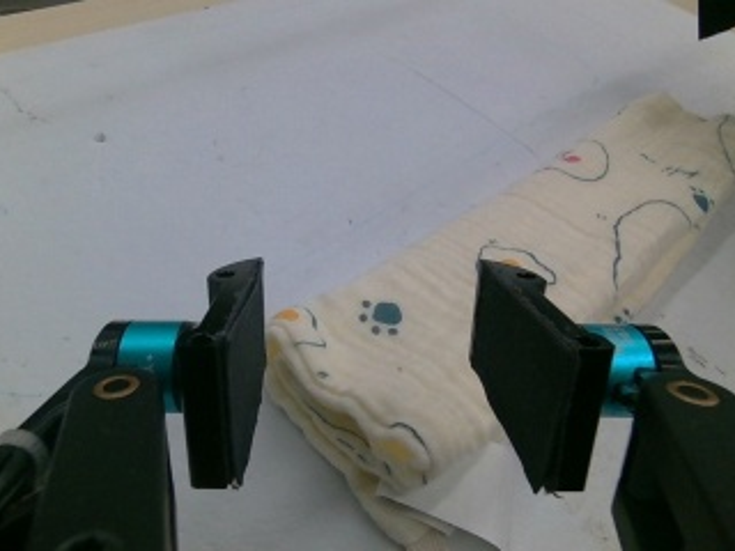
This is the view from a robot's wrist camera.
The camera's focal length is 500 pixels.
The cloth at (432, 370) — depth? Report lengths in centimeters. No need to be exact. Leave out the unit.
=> 15
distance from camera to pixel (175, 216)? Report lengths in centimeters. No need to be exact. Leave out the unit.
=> 21
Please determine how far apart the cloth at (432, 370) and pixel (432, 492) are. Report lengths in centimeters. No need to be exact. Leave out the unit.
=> 4
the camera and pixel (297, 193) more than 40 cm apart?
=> no
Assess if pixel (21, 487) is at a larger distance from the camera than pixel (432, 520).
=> no
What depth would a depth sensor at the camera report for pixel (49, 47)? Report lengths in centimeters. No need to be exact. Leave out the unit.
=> 27
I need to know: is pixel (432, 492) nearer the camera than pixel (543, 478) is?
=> no
